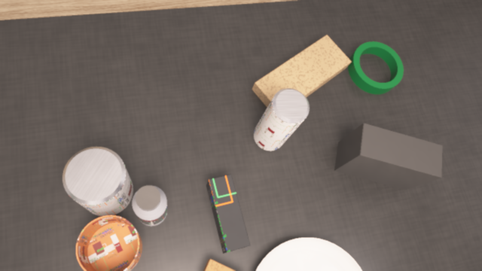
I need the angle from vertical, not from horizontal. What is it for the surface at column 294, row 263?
90°
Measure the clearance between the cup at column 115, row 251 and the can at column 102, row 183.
0.9 cm
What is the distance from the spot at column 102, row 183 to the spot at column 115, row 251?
12.7 cm
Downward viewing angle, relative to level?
68°
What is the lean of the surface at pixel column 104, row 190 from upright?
90°
